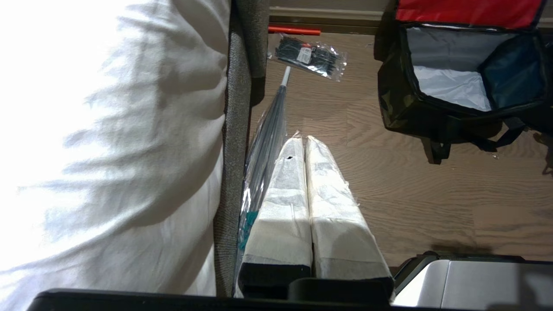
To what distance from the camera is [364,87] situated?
809 mm

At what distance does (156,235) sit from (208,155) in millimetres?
126

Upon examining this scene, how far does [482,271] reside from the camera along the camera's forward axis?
41.6cm

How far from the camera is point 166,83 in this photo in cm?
23.7

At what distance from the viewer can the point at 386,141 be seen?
0.761m

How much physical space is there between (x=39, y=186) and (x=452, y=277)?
0.501 m

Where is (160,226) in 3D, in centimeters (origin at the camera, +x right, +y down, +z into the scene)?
(-9.4, 5.3, 22.9)

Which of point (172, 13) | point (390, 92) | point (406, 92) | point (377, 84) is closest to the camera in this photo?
point (172, 13)

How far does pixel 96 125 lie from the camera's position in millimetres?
178

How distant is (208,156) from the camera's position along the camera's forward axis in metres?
0.330

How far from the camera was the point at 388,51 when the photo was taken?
29.25 inches

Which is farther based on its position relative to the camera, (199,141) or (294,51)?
(294,51)

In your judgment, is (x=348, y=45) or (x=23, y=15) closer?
(x=23, y=15)

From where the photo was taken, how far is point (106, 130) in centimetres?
18.3

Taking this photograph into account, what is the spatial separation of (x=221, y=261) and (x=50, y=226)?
298mm

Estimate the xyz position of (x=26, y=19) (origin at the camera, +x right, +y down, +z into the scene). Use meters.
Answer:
(-0.152, -0.088, 0.172)

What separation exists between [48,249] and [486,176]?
2.920 ft

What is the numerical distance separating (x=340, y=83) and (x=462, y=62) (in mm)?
344

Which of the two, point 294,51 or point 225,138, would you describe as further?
point 294,51

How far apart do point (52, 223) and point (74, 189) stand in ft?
0.067

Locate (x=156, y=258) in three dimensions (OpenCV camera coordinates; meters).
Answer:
(-0.093, 0.076, 0.221)

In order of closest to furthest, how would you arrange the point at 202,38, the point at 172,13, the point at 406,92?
the point at 172,13
the point at 202,38
the point at 406,92

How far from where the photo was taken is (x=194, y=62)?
284mm
